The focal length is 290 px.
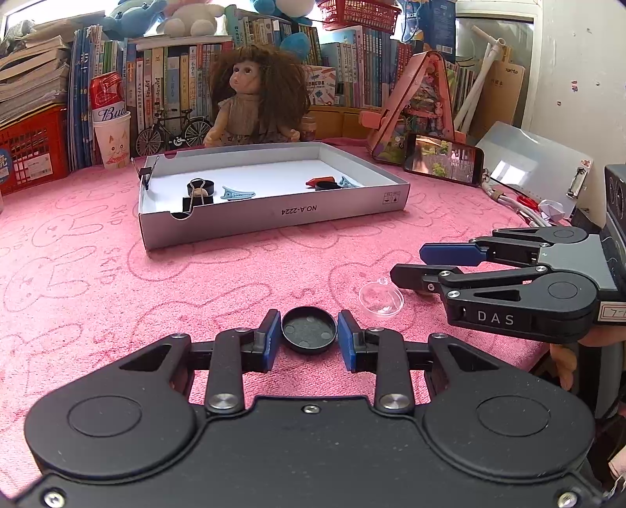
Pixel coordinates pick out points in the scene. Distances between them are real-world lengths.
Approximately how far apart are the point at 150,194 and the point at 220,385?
0.316m

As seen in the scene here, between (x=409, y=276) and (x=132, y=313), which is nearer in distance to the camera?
(x=132, y=313)

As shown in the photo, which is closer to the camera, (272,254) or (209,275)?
(209,275)

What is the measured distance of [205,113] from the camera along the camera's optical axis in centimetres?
54.2

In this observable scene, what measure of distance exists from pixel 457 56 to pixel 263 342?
1.066 metres

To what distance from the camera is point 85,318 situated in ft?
0.494

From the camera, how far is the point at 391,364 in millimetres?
79

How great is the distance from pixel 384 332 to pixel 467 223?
300 millimetres

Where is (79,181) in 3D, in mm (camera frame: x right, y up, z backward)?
(-406, 115, -381)

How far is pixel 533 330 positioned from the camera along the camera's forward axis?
10.6 centimetres

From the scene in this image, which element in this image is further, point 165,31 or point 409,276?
point 165,31

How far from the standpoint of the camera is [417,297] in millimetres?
209

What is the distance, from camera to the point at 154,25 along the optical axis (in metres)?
0.447

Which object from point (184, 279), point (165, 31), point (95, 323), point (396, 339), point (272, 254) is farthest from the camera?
point (165, 31)

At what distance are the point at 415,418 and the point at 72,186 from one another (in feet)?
1.784

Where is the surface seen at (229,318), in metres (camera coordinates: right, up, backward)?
(-0.052, -0.045, -0.175)

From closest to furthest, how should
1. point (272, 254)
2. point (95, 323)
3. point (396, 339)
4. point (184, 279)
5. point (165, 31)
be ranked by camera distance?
1. point (396, 339)
2. point (95, 323)
3. point (184, 279)
4. point (272, 254)
5. point (165, 31)

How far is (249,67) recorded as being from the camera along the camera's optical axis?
0.440 metres

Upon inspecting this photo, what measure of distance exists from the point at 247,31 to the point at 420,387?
2.316 ft

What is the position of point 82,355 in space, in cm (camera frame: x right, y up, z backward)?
(-13.8, -6.6, -12.6)

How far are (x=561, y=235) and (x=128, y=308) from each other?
0.321 m

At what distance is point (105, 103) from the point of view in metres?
0.358

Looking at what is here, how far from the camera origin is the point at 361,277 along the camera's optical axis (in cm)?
22.7
